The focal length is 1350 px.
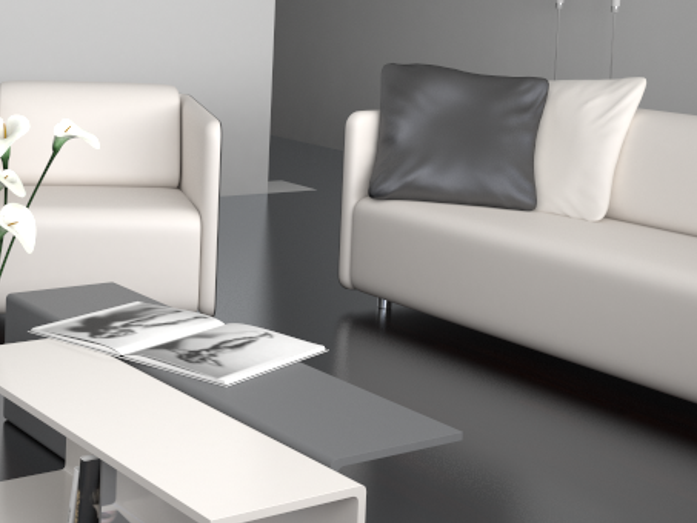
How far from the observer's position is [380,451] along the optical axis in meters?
2.38

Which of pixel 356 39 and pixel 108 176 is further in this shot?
pixel 356 39

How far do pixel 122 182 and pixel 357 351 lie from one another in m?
1.06

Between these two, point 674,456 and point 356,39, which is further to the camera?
point 356,39

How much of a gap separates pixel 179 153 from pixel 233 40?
2.06 meters

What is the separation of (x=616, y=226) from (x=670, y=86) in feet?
8.21

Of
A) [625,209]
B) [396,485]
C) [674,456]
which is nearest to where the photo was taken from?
[396,485]

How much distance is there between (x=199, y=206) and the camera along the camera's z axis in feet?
13.7

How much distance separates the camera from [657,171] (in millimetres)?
4356

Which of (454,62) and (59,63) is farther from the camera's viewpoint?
(454,62)

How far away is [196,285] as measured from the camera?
4145mm

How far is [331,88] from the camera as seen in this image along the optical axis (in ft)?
28.5

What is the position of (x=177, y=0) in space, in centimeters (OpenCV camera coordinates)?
(-81, -124, 633)

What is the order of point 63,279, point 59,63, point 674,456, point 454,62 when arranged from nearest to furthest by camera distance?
1. point 674,456
2. point 63,279
3. point 59,63
4. point 454,62

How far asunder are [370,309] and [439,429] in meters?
2.14

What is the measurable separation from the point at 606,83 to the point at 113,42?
2.55 metres

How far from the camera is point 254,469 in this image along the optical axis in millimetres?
2240

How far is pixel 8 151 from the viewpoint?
2.81 metres

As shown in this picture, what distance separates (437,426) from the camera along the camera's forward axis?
2.52 m

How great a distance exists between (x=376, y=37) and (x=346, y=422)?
6.01 metres

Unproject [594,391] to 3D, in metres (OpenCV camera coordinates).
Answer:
(0.67, 0.35, 3.90)

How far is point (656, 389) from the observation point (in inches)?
147

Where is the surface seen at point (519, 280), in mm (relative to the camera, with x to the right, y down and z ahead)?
(486, 49, 4030)
